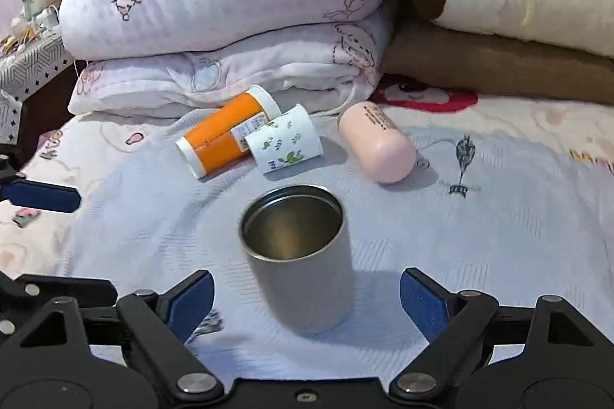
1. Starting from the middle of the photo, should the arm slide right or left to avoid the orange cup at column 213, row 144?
Right
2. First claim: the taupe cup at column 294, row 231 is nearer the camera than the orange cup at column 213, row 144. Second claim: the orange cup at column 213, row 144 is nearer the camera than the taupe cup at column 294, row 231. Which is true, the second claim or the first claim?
The first claim
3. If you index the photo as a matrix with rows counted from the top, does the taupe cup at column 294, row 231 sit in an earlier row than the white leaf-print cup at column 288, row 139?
No
